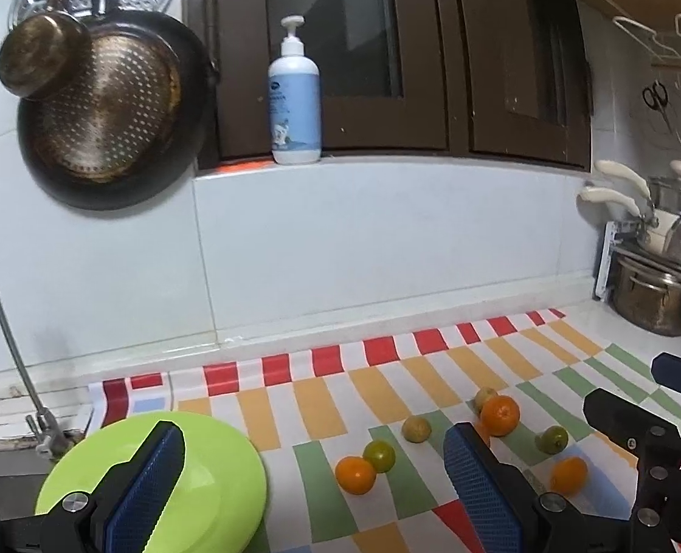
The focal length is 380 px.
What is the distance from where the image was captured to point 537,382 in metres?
0.409

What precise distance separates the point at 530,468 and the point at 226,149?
0.492 m

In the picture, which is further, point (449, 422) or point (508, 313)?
point (508, 313)

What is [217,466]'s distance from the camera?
0.942ft

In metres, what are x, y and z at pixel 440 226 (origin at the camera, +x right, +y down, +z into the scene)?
(0.137, -0.071, 0.499)

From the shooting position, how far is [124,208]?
14.00 inches

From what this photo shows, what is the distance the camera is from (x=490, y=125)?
55.3 centimetres

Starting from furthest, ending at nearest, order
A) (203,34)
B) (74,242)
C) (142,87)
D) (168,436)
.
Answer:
(203,34)
(74,242)
(142,87)
(168,436)

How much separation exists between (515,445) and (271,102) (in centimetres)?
45.6

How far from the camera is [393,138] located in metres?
0.512

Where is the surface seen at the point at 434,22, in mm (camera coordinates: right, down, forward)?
(151, -401, 472)

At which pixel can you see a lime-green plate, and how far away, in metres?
(209, 496), 0.257 metres

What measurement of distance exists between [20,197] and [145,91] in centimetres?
19.5

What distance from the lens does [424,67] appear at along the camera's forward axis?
494 mm

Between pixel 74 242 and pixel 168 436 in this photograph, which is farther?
pixel 74 242

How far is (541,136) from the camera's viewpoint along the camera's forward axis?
23.46 inches

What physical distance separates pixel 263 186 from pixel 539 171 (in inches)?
17.27

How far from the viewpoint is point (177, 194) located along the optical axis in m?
0.376
